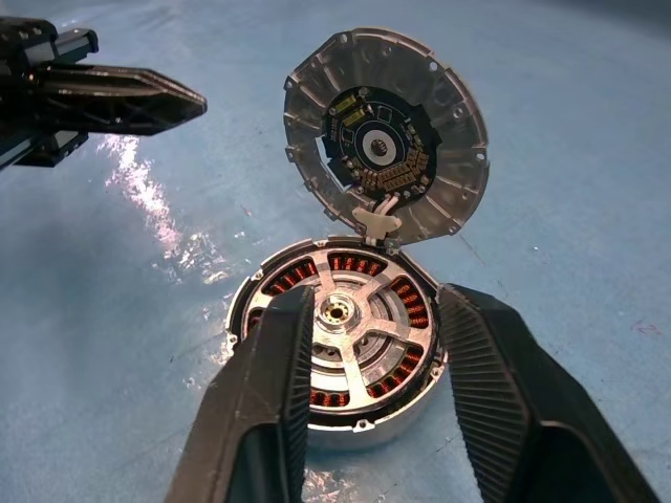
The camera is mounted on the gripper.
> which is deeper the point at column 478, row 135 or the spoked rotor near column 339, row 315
The spoked rotor near column 339, row 315
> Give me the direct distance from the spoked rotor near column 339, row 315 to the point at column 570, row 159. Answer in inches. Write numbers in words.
Eight inches
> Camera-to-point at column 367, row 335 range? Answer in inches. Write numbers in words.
Seven inches
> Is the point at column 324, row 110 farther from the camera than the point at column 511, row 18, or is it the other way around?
The point at column 511, row 18
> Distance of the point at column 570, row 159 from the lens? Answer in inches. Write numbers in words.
Eleven inches
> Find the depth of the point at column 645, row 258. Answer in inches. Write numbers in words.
Nine inches
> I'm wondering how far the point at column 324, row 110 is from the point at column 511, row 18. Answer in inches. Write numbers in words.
Fifteen inches
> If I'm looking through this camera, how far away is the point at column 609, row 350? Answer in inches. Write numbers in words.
Eight inches
